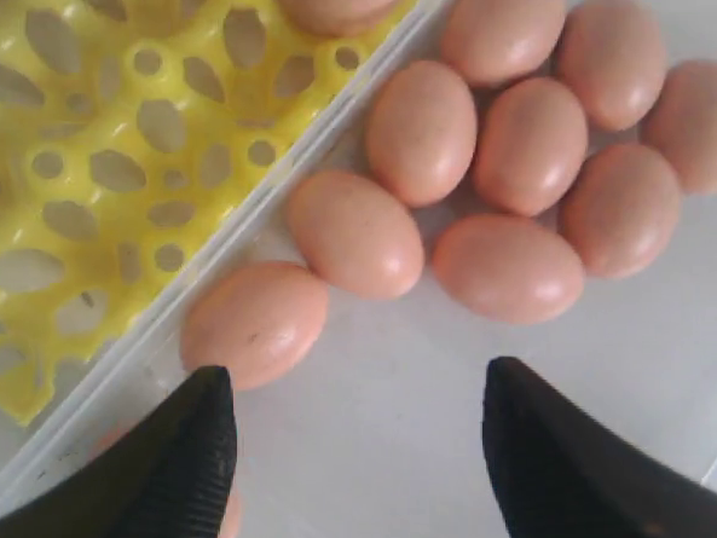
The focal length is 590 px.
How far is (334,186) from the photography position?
21.5 centimetres

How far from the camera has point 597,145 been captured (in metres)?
0.248

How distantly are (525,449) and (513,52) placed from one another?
0.169 m

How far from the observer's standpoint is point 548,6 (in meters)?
0.222

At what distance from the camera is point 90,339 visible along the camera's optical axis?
20.9 centimetres

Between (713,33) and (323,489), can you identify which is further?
(713,33)

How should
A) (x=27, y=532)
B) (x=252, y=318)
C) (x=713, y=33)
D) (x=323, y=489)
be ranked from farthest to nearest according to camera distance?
(x=713, y=33)
(x=323, y=489)
(x=252, y=318)
(x=27, y=532)

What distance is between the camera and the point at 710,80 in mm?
237

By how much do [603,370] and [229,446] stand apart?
20.5 cm

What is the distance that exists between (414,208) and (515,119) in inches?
2.13

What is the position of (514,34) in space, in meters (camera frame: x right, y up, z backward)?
(0.058, 0.088, -0.220)

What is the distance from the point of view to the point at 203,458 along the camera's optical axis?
0.328ft

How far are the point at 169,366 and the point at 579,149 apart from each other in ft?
0.595

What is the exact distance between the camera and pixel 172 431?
9.1 cm

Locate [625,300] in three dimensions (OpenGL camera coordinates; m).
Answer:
(0.121, -0.014, -0.276)

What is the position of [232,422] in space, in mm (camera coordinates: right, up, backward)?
(-25, -30, -119)

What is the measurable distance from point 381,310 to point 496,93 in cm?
10.1

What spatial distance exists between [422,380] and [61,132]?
0.564 feet

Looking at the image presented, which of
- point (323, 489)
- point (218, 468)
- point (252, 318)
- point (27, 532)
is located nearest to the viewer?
point (27, 532)

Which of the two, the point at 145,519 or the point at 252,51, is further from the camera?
the point at 252,51

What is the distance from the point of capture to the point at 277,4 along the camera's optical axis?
21.3cm

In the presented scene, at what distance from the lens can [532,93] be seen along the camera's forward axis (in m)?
0.223

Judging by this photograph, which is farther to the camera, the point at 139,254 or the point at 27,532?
the point at 139,254
